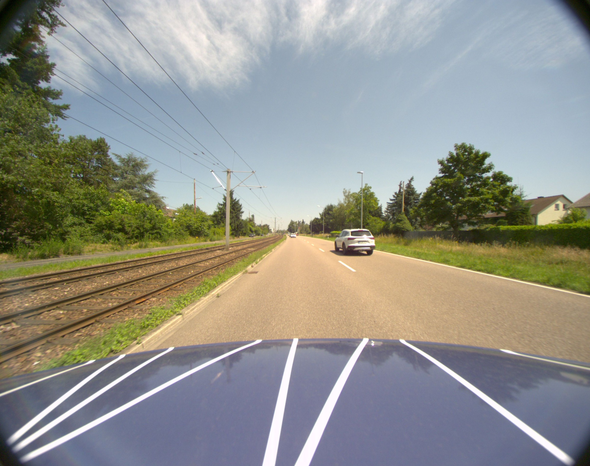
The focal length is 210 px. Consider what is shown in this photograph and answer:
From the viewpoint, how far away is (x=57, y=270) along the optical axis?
8.73 m

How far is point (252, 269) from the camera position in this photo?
9731 millimetres

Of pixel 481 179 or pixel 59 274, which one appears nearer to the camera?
pixel 59 274

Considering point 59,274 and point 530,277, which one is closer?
point 530,277

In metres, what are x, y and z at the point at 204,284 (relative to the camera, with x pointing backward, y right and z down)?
(-6.11, -2.69, 1.44)

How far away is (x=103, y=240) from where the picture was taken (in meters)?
18.6

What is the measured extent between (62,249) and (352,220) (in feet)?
146

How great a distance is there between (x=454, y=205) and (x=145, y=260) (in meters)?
25.3

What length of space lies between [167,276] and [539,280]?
12989mm

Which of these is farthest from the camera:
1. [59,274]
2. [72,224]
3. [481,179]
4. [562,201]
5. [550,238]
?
[562,201]

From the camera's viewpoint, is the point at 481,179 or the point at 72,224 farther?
the point at 72,224

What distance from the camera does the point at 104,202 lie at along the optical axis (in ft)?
77.4

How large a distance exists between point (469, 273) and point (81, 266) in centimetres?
1699

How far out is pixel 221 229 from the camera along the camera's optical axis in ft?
164

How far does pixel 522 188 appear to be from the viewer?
2150 centimetres

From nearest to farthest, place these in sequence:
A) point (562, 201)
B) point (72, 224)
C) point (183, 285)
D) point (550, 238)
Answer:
point (183, 285) < point (550, 238) < point (72, 224) < point (562, 201)

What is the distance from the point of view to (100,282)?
7.18m

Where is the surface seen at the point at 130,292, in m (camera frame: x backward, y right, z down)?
(-6.24, -4.99, 1.70)

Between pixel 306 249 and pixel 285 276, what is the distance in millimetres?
14287

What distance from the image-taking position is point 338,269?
942 cm

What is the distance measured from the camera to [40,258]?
13.2 m

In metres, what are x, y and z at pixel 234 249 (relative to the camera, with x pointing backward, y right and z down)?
(-22.02, -6.58, 1.46)

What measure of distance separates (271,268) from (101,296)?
5.96 metres
